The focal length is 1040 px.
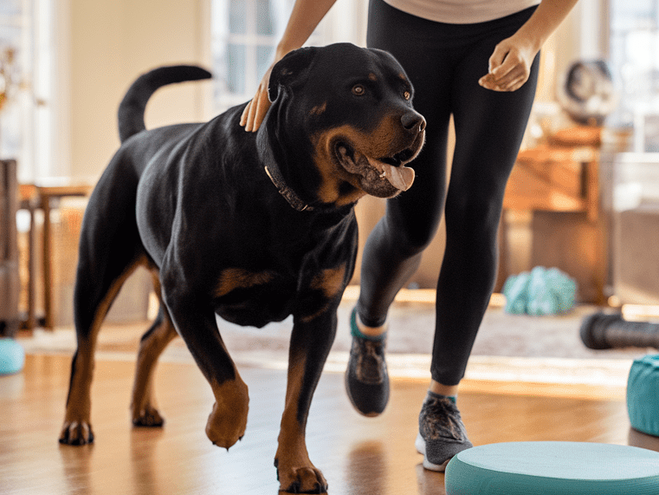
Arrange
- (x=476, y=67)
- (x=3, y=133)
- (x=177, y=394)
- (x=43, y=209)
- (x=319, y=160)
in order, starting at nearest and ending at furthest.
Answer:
1. (x=319, y=160)
2. (x=476, y=67)
3. (x=177, y=394)
4. (x=43, y=209)
5. (x=3, y=133)

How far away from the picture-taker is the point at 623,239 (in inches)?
192

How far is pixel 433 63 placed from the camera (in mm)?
1918

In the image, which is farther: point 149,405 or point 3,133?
point 3,133

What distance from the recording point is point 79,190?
4438mm

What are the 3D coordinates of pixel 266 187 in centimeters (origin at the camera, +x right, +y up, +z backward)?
(-10, 9, -162)

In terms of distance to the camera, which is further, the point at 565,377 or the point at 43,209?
the point at 43,209

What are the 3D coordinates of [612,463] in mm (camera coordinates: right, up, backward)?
(448, -341, -1647)

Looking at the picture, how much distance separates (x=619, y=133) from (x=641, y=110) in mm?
415

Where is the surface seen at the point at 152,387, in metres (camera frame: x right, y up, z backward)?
(-0.40, -0.32, -2.35)

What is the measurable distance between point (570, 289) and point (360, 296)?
324cm

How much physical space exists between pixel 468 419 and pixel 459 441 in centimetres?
54

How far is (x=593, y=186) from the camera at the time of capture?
557cm

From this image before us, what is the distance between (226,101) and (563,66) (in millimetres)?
2084

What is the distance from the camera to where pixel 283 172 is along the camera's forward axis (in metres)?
1.58

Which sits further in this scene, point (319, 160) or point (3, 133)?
point (3, 133)

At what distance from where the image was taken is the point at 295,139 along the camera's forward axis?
157cm

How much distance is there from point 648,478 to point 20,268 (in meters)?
3.40

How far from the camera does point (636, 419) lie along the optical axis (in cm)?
232

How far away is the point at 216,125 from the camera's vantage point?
1.77m

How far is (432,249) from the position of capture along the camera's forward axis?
5.71 meters

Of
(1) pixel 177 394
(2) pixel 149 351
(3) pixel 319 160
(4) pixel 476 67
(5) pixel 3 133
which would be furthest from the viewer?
(5) pixel 3 133

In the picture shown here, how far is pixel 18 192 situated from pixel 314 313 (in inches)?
111
